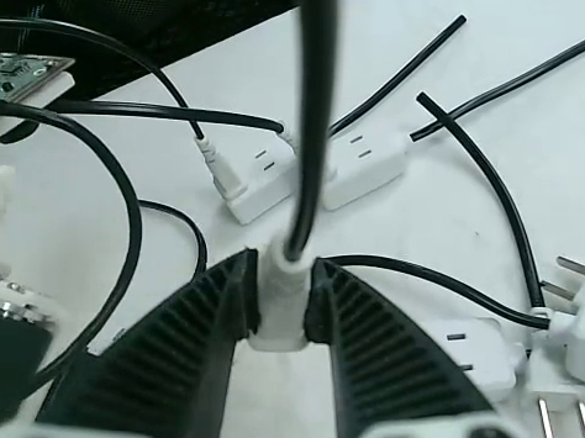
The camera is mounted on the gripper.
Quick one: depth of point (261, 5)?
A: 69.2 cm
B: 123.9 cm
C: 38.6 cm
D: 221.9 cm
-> A
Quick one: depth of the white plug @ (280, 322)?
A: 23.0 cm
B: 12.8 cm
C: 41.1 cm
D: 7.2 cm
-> B
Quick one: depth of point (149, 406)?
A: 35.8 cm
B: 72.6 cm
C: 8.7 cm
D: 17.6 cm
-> C
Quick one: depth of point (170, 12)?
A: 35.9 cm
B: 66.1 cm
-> B
